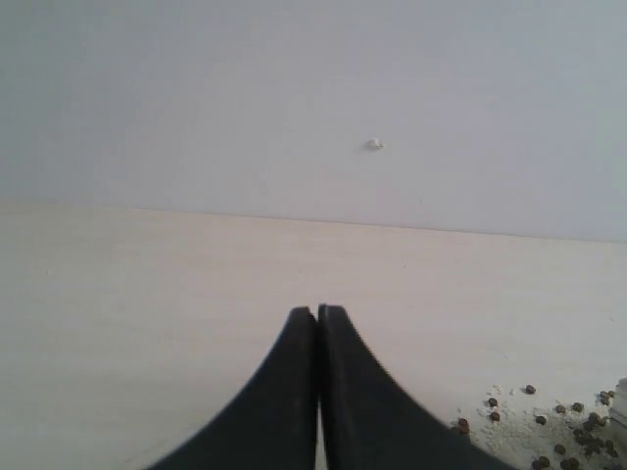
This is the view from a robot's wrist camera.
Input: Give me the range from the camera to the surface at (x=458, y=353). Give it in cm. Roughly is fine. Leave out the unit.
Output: 45
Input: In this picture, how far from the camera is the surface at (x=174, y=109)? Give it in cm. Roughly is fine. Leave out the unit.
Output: 63
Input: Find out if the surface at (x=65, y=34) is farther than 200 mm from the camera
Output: yes
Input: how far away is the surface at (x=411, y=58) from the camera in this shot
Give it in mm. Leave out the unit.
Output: 610
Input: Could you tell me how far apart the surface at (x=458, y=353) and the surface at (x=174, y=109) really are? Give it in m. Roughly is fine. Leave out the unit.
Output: 0.45
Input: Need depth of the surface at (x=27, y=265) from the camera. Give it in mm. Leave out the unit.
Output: 520
